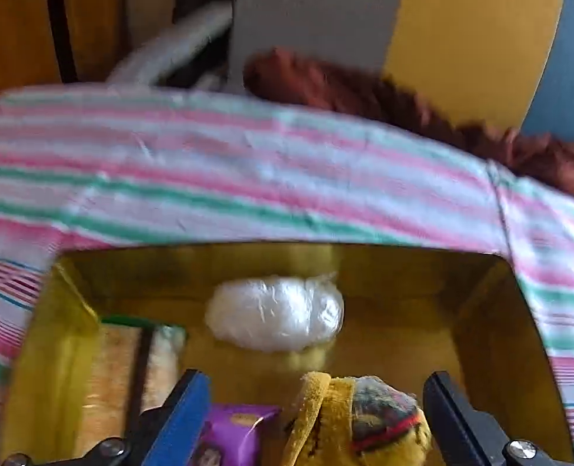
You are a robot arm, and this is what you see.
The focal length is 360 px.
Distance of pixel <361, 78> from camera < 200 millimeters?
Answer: no
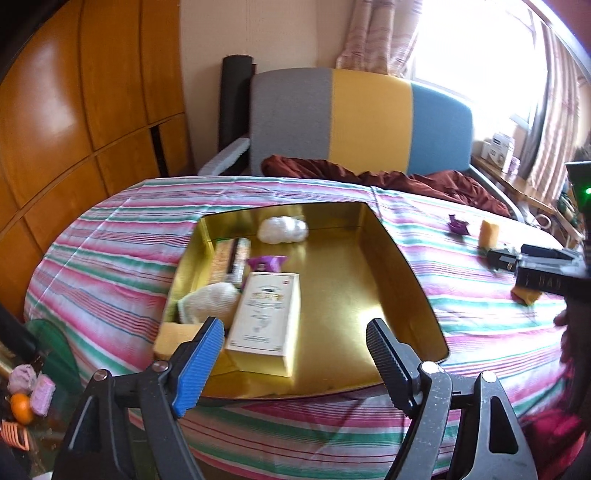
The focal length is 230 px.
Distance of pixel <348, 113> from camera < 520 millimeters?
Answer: no
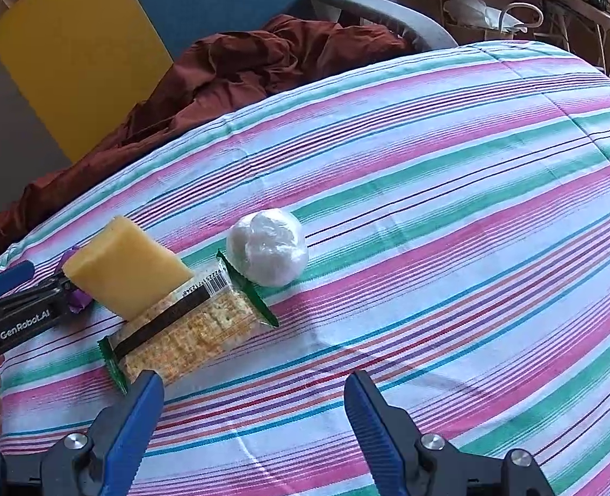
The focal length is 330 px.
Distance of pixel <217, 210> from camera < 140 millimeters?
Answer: no
